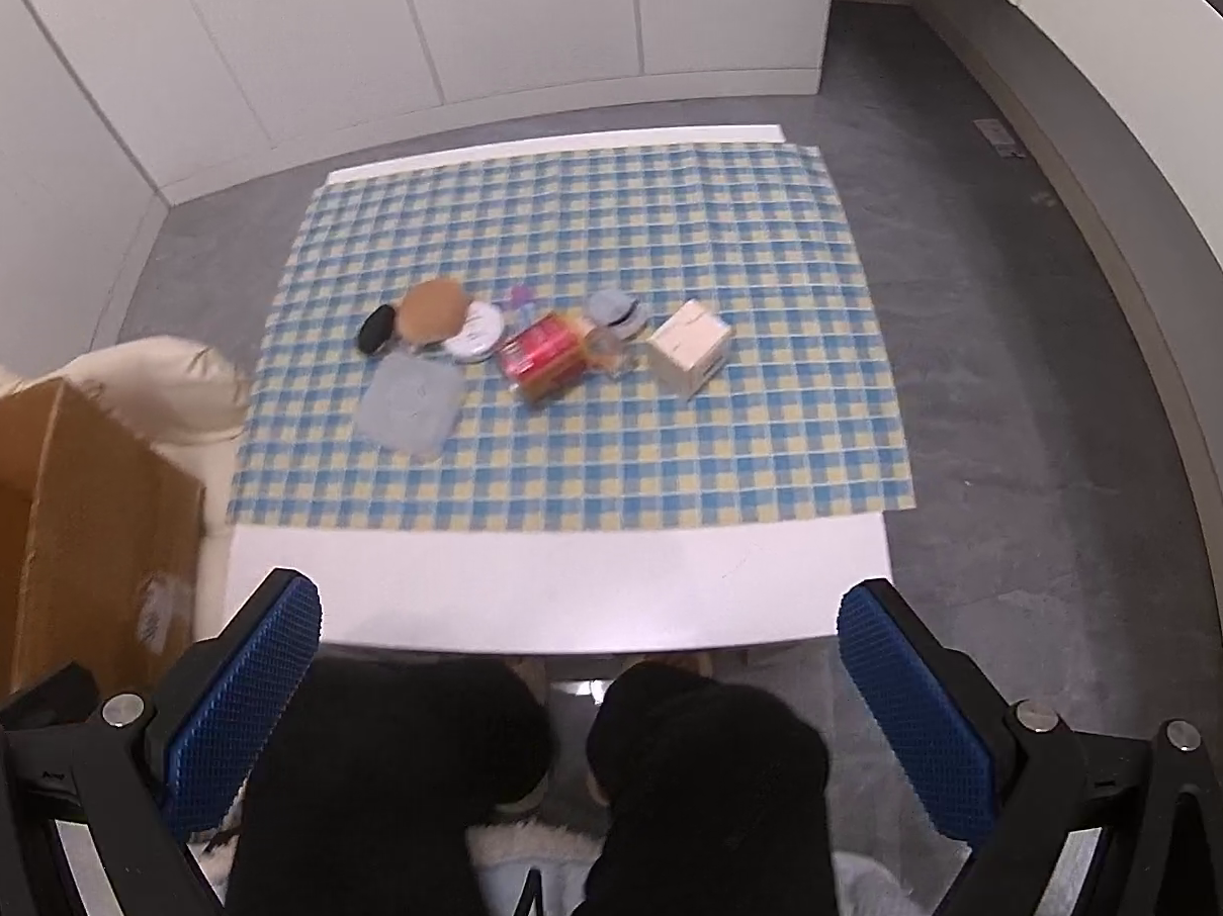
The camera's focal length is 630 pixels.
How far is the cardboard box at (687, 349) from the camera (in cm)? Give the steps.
True span ≈ 6.9 cm
Edge pixels: (657, 381), (717, 318)
Span in the image = √((717 - 657)² + (381 - 318)²) = 87 px
Depth = focal length × true span / span in the image = 630 × 6.9 / 87 = 50.0 cm
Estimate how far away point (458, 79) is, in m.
1.270
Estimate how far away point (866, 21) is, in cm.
149.6
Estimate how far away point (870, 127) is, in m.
1.257
